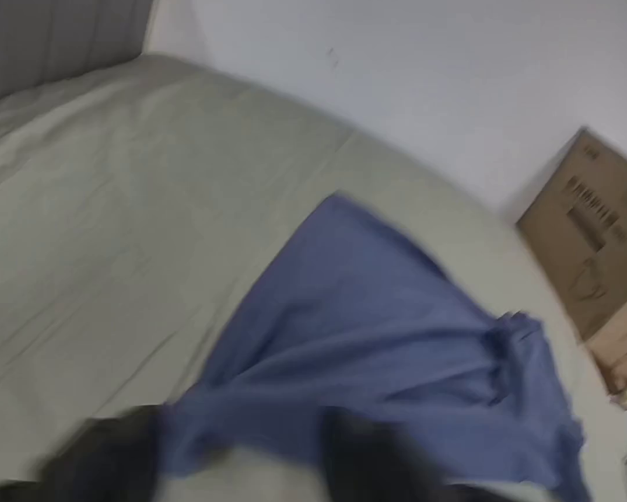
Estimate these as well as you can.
(1) closest to cam between the spot at pixel (222, 131) and the spot at pixel (136, 283)?
Solution: the spot at pixel (136, 283)
(2) If you measured from the camera, would the spot at pixel (524, 184) or the spot at pixel (409, 364) be closer?
Solution: the spot at pixel (409, 364)
(3) checking depth order, the spot at pixel (410, 101) or the spot at pixel (423, 253) nearer the camera?
Solution: the spot at pixel (423, 253)
(4) Measure the straight-line distance from the spot at pixel (254, 339) to the spot at pixel (136, 283). [cm]
Solution: 11.5 centimetres
(5) The spot at pixel (410, 101) to the spot at pixel (423, 253), how far, in cm?
Solution: 70.6 centimetres
(6) the depth at the spot at pixel (254, 339), in cm?
Solution: 27.5 centimetres
(7) Next, the distance between the spot at pixel (409, 364) and the spot at pixel (524, 184). [cm]
Solution: 115.5 centimetres
